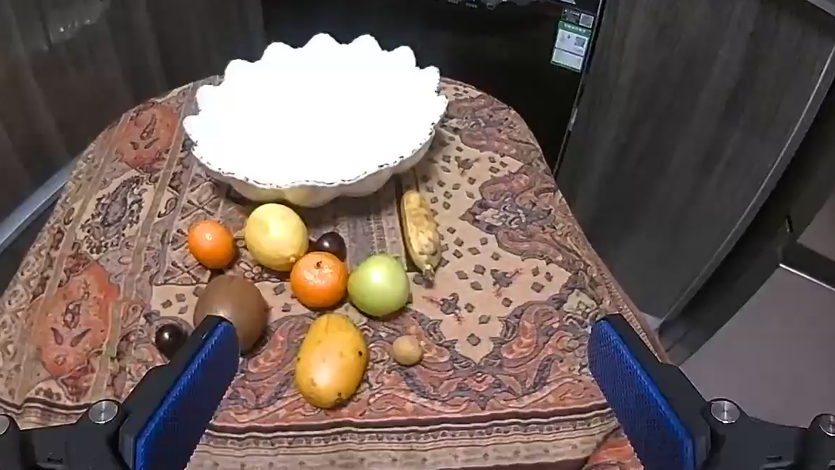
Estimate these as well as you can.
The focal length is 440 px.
Pushing the white scalloped bowl at (314, 122) to the mango moves it, in depth from the camera, closer
Along the image's vertical axis, the lemon is displaced from the mango in this direction: up.
In this picture, the patterned cloth at (478, 414) is positioned, with respect to the white scalloped bowl at (314, 122), to the right.
The patterned cloth at (478, 414) lies, in relation to the lemon, on the right side of it in the image.
